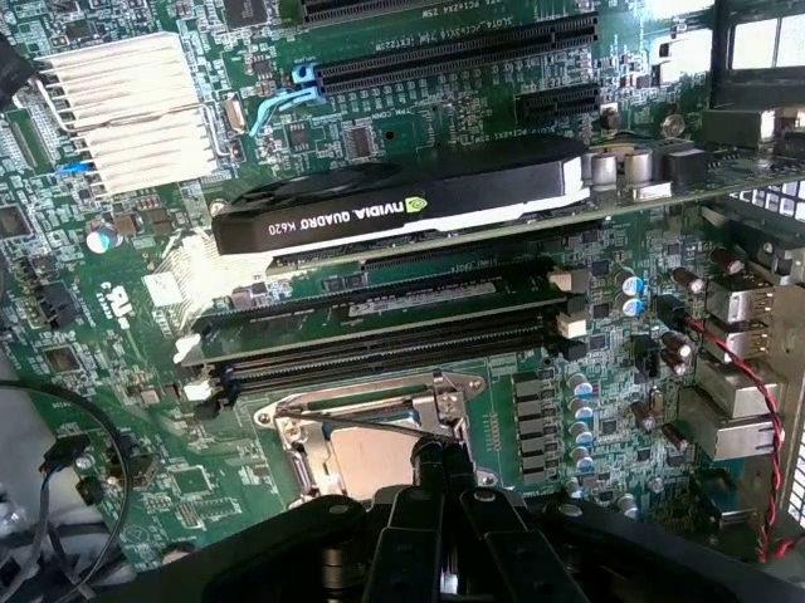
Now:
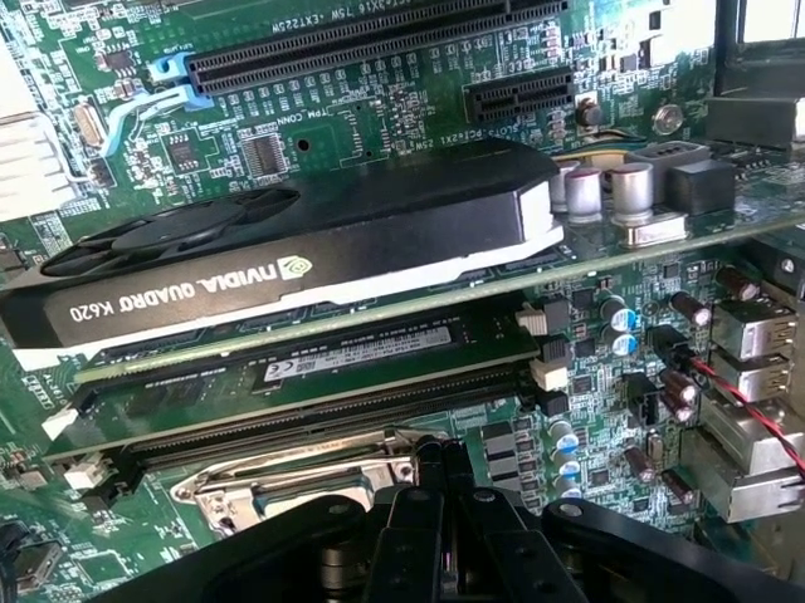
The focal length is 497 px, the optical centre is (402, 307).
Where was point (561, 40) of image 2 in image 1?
[591, 63]
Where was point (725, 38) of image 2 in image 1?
[718, 65]
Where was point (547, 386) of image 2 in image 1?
[569, 334]
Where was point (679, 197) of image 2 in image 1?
[670, 174]
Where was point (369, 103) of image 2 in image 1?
[442, 105]
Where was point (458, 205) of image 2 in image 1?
[523, 168]
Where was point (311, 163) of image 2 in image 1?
[394, 149]
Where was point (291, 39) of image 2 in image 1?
[390, 56]
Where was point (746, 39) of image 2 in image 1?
[734, 66]
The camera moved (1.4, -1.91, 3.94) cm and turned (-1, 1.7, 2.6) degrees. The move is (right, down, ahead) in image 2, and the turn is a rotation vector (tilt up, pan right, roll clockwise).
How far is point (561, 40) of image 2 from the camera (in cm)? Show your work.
Same point in image 1: (591, 63)
Lens distortion: small
With the camera's turn undone = (591, 63) rotated by (1, -1.7, -2.6) degrees = (565, 47)
Parallax in y = 47 − 40 = 7 px, too small to triangulate
Depth ≈ 12.4 cm
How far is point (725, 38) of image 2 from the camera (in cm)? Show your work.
Same point in image 1: (718, 65)
Lens distortion: small
With the camera's turn undone = (718, 65) rotated by (1, -1.7, -2.6) degrees = (689, 45)
Parallax in x = 689 − 725 = -36 px
Pixels from centre = 689 − 402 = 287 px
Depth = (focal length × move right − pixels from centre × move ahead) / parallax = (497 × 1.4 − 287 × 3.94) / (-36) = (695.8 − 1130.78) / (-36) = -434.98 / (-36) = 12.1 cm
